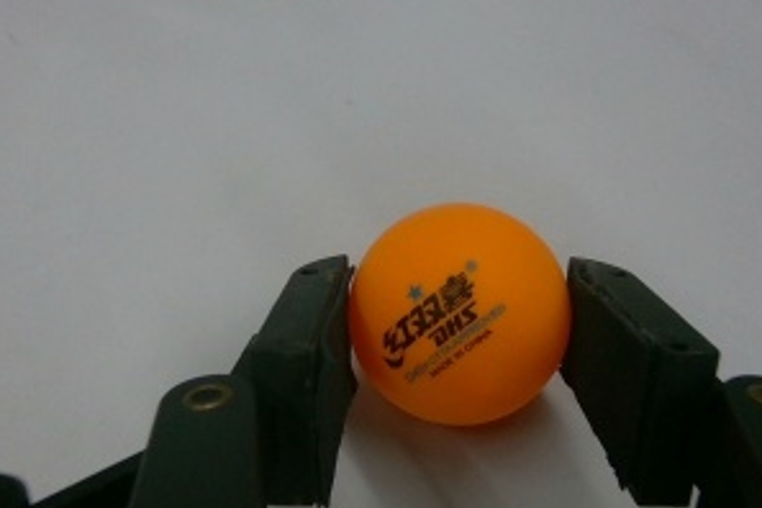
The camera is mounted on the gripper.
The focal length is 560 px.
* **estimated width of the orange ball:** 3.2 cm
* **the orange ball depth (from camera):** 7.2 cm
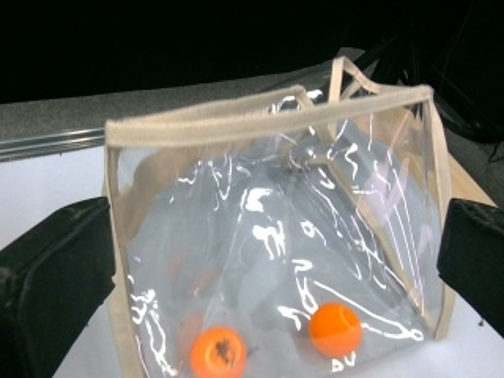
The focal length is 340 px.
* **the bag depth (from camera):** 36.7 cm
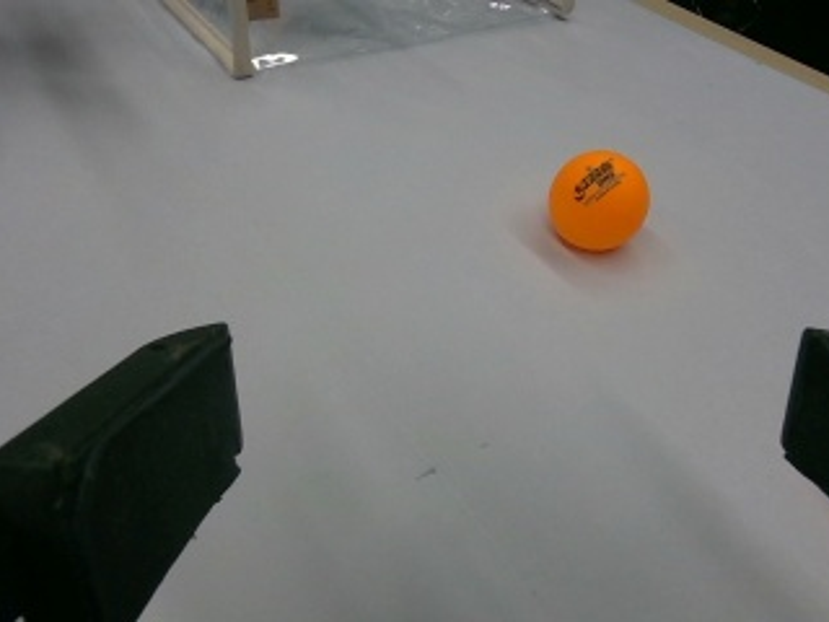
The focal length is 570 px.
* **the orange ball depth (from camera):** 21.2 cm
